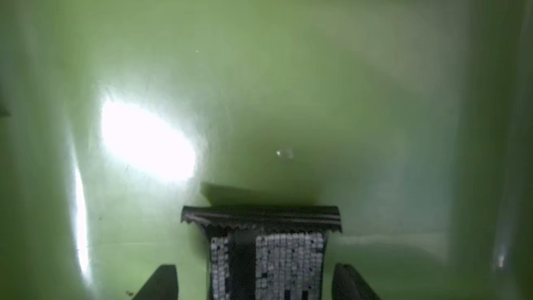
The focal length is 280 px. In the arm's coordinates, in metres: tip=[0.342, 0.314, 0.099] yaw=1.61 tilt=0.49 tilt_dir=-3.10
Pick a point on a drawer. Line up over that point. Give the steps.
Drawer: pixel (250, 28)
Going straight down, the gripper lands at: (255, 276)
Error right in the image ≈ -0.002 m
Error up in the image ≈ 0.081 m
Image right, in the arm's axes = (cos(yaw), sin(yaw)) = (cos(1.61), sin(1.61)) = (-0.039, 0.999)
Image up, in the arm's axes = (-sin(yaw), cos(yaw)) = (-0.999, -0.039)
Move = error right * image right + error up * image up = -0.002 * (-0.039, 0.999) + 0.081 * (-0.999, -0.039) = (-0.081, -0.005) m
Target = tip + move = (0.342, 0.314) + (-0.081, -0.005) = (0.261, 0.309) m
Distance to move = sqrt((-0.081)^2 + (-0.005)^2) = 0.081 m
Already lined up (within 0.02 m)? 0.081 >= 0.02, so no
